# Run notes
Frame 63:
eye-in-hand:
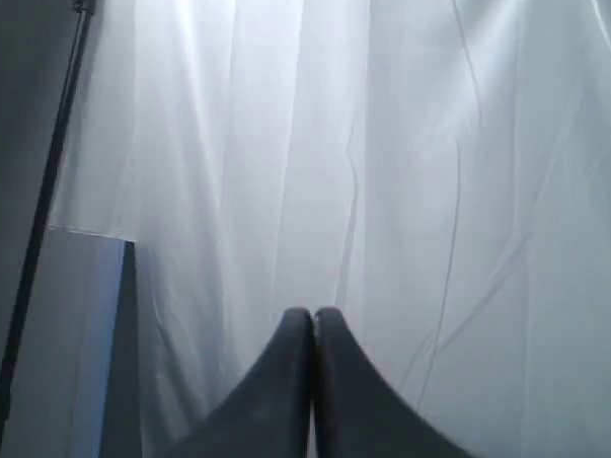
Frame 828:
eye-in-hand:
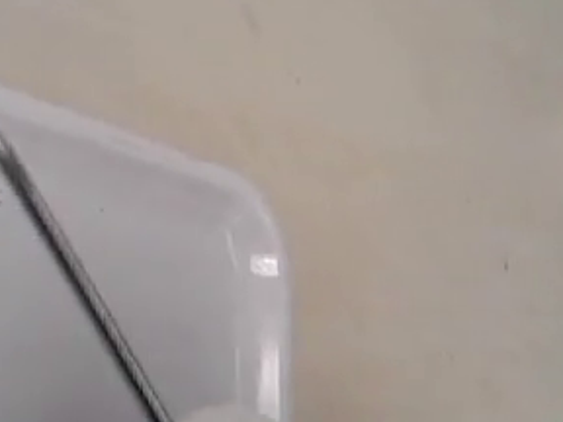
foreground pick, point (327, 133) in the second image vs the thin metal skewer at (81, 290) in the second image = thin metal skewer at (81, 290) in the second image
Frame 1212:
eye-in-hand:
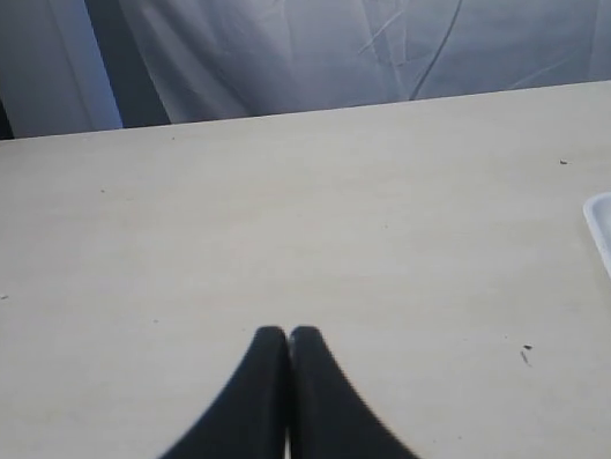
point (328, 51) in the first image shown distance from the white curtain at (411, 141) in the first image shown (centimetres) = 19
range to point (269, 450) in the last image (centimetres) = 7
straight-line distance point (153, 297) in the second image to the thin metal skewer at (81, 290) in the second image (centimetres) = 3
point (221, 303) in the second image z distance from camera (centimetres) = 30
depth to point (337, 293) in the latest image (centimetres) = 39
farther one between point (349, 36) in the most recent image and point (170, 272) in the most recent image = point (349, 36) in the most recent image
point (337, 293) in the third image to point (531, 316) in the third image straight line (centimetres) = 12
